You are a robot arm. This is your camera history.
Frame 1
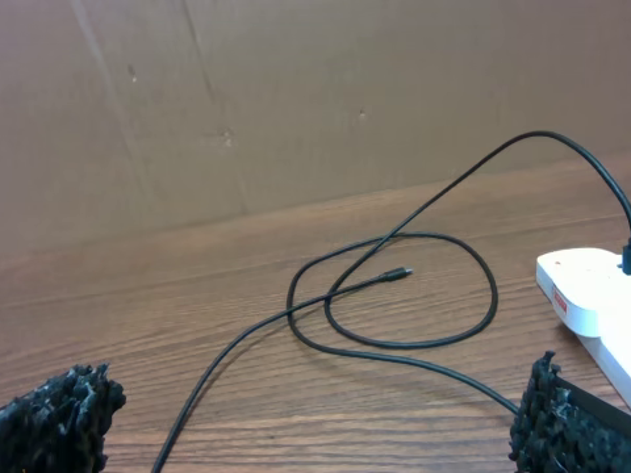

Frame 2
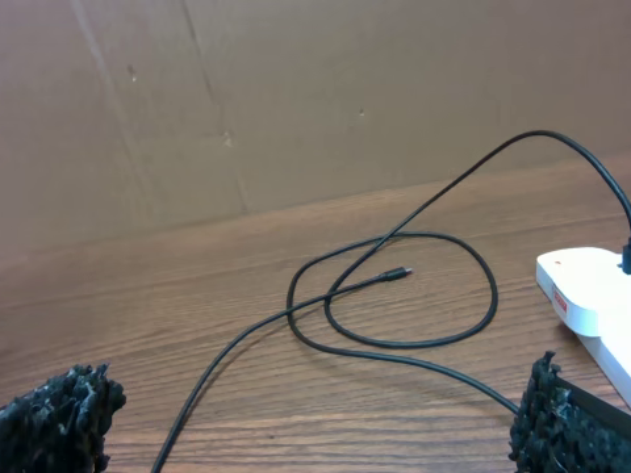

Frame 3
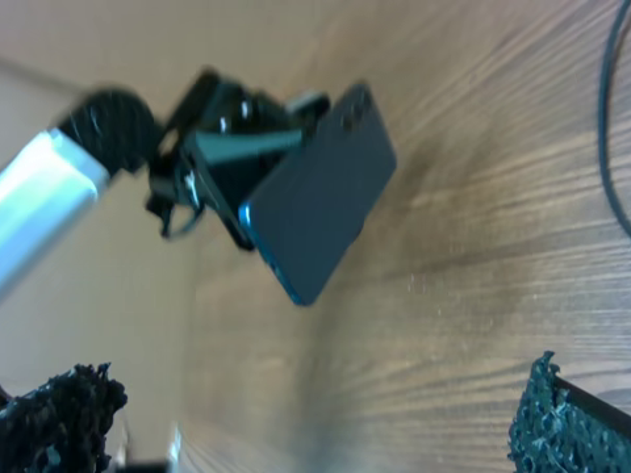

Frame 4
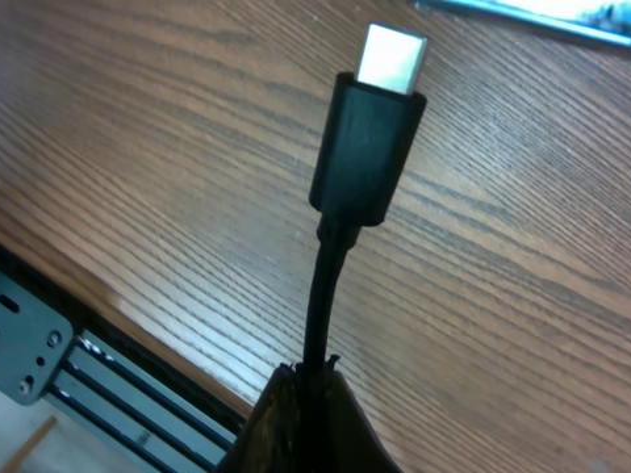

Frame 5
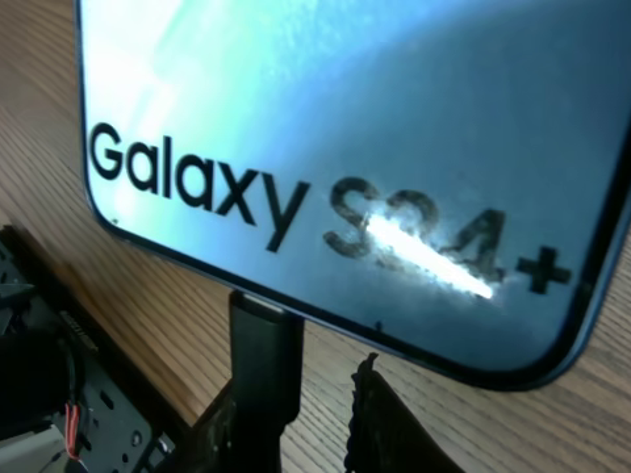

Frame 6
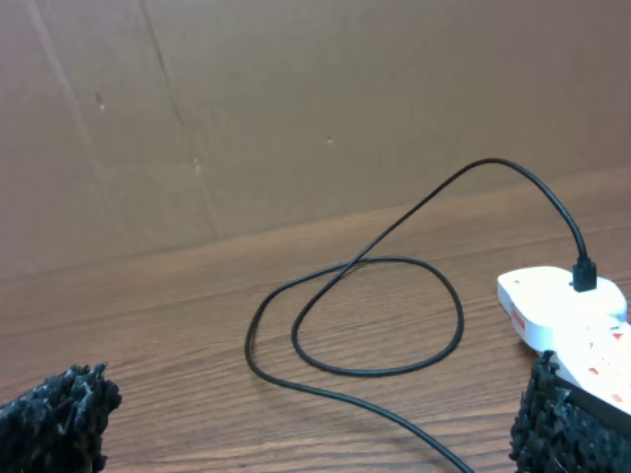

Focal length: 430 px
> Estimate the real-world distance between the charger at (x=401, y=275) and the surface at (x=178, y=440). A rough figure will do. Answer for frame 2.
approximately 10 in
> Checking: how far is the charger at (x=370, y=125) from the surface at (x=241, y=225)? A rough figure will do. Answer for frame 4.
approximately 8 in
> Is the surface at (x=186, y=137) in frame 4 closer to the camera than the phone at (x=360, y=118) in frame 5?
nope
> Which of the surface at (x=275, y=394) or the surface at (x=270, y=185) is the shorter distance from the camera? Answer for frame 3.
the surface at (x=270, y=185)
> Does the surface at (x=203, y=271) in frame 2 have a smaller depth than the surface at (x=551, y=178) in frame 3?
nope
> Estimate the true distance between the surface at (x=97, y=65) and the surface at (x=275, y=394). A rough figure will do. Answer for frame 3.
approximately 29 in
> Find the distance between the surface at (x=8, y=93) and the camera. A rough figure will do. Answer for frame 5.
approximately 16 in
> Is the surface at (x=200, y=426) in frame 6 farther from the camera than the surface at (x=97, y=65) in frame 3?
nope
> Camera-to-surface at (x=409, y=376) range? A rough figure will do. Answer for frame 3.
approximately 16 in
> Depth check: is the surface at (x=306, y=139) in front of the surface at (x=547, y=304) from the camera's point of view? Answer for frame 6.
nope
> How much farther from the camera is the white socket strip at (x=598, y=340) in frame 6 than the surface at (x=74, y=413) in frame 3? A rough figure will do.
8 in
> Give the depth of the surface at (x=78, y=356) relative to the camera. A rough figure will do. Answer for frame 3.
approximately 37 in
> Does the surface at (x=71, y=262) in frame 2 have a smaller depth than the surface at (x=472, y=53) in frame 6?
nope
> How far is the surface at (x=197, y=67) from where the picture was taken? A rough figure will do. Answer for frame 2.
approximately 22 in
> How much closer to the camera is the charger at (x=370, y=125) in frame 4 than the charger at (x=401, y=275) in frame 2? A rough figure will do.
13 in
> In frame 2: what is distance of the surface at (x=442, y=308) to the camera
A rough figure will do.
approximately 14 in
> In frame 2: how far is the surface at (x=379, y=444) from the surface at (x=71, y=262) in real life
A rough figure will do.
approximately 22 in
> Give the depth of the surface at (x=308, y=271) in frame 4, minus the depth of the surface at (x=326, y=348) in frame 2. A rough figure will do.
-3 in
